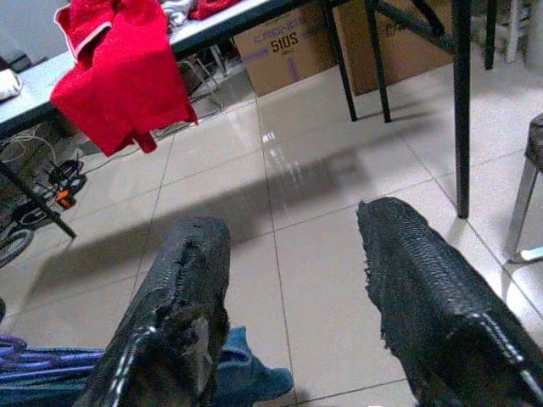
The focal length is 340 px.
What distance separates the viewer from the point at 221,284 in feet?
0.272

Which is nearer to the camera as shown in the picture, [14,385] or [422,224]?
[422,224]

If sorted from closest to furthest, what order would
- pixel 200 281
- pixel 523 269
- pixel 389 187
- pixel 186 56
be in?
pixel 200 281 < pixel 186 56 < pixel 523 269 < pixel 389 187

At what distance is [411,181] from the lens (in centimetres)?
108.3

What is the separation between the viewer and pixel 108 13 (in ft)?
2.169

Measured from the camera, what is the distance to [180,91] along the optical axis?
61.5cm

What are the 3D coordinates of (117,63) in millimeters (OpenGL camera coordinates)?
(-270, 238, -589)

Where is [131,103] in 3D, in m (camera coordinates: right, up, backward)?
(-0.252, 0.174, -0.608)

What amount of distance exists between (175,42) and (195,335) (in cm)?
61.7

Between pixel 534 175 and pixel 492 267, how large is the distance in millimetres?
281

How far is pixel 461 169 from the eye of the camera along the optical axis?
0.828 m

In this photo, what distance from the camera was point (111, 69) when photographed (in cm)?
59.0

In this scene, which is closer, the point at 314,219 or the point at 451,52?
the point at 451,52

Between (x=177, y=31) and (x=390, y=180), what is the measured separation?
787 mm

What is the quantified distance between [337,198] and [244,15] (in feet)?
2.324

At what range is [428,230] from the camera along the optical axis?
0.247 feet

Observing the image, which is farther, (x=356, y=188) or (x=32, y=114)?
(x=356, y=188)

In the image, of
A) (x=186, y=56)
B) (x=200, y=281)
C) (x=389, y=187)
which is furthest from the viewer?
(x=389, y=187)

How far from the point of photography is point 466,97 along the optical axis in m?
0.721

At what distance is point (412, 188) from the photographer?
1063 millimetres

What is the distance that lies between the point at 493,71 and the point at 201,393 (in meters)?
1.612

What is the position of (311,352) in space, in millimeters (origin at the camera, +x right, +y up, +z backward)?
(95, -371, -829)

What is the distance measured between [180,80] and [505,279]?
32.50 inches
